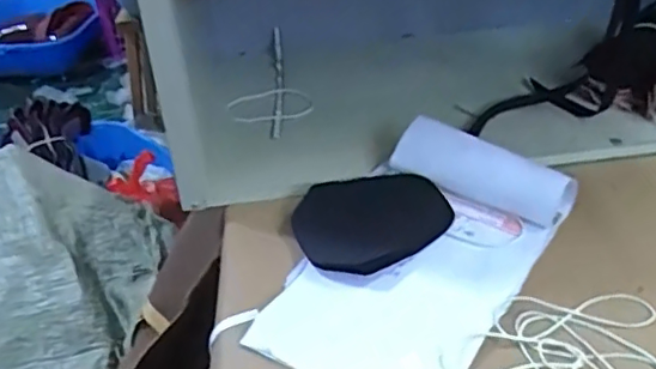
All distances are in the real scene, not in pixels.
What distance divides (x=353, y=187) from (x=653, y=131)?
259 mm

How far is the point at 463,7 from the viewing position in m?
0.719

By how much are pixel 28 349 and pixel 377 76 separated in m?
0.514

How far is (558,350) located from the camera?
392 mm

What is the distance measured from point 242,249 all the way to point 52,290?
42.2 cm

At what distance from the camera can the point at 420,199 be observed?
1.592 feet

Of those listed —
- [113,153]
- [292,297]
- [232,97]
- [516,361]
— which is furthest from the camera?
[113,153]

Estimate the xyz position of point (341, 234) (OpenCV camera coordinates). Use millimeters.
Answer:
(10, 34, 463)

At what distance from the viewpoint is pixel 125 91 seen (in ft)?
7.100

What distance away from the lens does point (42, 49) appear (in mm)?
2137

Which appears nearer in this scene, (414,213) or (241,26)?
(414,213)

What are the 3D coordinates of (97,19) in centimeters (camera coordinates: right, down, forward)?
(-75.8, -54.1, 220.6)

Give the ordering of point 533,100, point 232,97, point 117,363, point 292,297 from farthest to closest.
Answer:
point 117,363
point 232,97
point 533,100
point 292,297

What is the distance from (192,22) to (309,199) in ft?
0.944

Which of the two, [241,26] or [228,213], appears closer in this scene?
[228,213]

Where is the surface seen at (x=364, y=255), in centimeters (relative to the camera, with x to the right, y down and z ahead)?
(2.5, 4.8, 45.0)

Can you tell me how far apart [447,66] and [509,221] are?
1.095 feet

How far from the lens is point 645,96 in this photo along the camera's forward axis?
0.564m

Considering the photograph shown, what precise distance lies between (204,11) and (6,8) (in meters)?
1.913

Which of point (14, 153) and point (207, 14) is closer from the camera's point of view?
point (207, 14)

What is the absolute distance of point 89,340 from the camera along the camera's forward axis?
2.579 feet

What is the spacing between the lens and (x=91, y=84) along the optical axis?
2.184 meters

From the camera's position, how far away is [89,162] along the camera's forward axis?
1.616 metres
